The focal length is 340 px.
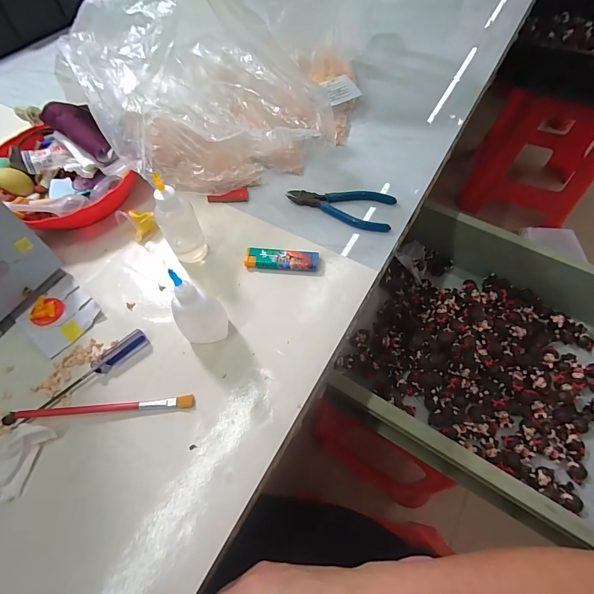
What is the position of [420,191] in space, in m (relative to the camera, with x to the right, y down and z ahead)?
(0.154, -0.131, 0.424)

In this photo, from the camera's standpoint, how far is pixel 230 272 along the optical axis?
0.37 metres

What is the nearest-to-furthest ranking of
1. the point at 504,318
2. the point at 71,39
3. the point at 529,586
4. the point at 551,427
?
the point at 529,586, the point at 71,39, the point at 551,427, the point at 504,318

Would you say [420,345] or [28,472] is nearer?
[28,472]

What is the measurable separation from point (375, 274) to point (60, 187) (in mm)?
382

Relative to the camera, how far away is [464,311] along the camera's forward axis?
59.8 cm

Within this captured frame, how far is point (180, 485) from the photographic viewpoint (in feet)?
0.88

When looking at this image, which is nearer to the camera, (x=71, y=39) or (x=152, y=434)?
(x=152, y=434)

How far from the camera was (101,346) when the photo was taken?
32.8 centimetres

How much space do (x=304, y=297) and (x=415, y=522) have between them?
865 mm

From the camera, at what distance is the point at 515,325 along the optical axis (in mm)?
607

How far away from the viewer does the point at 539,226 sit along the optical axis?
130.2cm

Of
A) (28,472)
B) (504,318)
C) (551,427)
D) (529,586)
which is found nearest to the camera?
(529,586)

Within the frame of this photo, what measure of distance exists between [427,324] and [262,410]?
404 millimetres

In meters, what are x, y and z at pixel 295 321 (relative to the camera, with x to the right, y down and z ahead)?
(-0.001, 0.024, 0.337)

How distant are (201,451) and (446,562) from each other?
205mm

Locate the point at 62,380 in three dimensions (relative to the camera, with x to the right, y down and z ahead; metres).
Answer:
(-0.214, 0.077, 0.311)

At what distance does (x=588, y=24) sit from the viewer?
972mm

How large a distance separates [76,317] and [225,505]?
0.23 m

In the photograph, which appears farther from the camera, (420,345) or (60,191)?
(420,345)

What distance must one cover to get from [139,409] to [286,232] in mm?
233

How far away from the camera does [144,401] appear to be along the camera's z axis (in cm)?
29.7

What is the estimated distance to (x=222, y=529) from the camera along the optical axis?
10.02 inches
